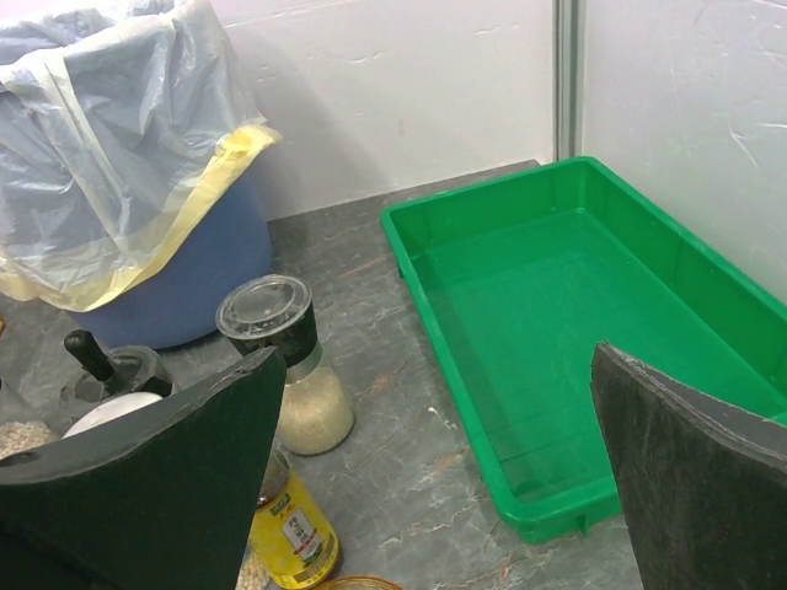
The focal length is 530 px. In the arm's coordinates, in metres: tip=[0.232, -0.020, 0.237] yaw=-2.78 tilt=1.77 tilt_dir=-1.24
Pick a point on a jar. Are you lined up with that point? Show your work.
Jar: at (267, 316)
Going straight down, the gripper lands: below the image
Error right in the image: about -0.122 m
Error up in the image: about 0.149 m
Image right, in the arm's axes = (cos(yaw), sin(yaw)) = (cos(-2.78), sin(-2.78)) = (-0.935, -0.354)
Image up, in the arm's axes = (-sin(yaw), cos(yaw)) = (0.354, -0.935)
Move = error right * image right + error up * image up = -0.122 * (-0.935, -0.354) + 0.149 * (0.354, -0.935) = (0.167, -0.096) m
Goal = tip + move = (0.232, -0.020) + (0.167, -0.096) = (0.399, -0.116) m
Distance to move = sqrt(0.167^2 + (-0.096)^2) = 0.193 m
Lined up (within 0.02 m)? 0.193 >= 0.02, so no
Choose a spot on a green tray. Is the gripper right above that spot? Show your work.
Green tray: at (549, 264)
Going straight down, the gripper lands: below the image
Error right in the image: about 0.084 m
Error up in the image: about 0.340 m
Image right, in the arm's axes = (cos(yaw), sin(yaw)) = (cos(-2.78), sin(-2.78)) = (-0.935, -0.354)
Image up, in the arm's axes = (-sin(yaw), cos(yaw)) = (0.354, -0.935)
Move = error right * image right + error up * image up = 0.084 * (-0.935, -0.354) + 0.340 * (0.354, -0.935) = (0.042, -0.348) m
Goal = tip + move = (0.232, -0.020) + (0.042, -0.348) = (0.274, -0.368) m
Distance to move = sqrt(0.042^2 + (-0.348)^2) = 0.351 m
Lined up (within 0.02 m)? 0.351 >= 0.02, so no
